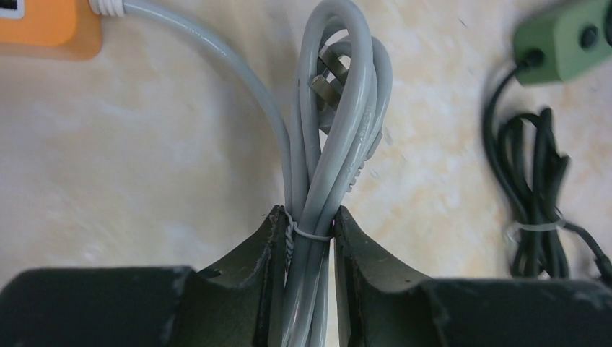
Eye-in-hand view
dist pixel (577, 239) to pixel (343, 76)?
(A) 0.205 m
(B) 0.315 m
(B) 0.315 m
How far from pixel (89, 54) is pixel (492, 100)?
(A) 0.117 m
(B) 0.237 m
(B) 0.237 m
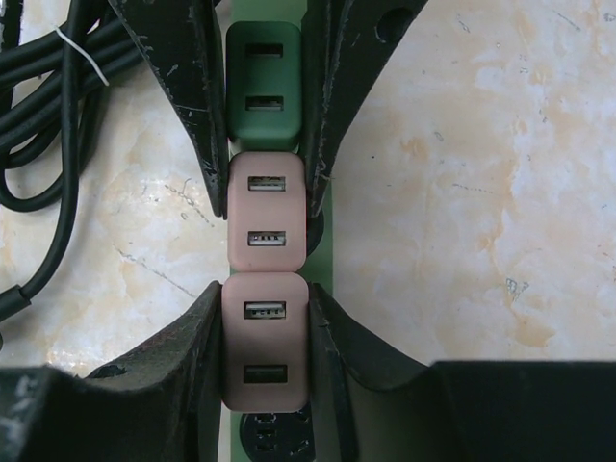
dist pixel (99, 223) to pixel (555, 107)?
(A) 0.245 m
(B) 0.063 m
(C) 0.124 m
(D) 0.032 m
(A) 0.245 m
How far from pixel (193, 206) is pixel (550, 238)?
(A) 0.640 m
(B) 1.191 m
(C) 0.344 m
(D) 0.185 m
(D) 0.185 m
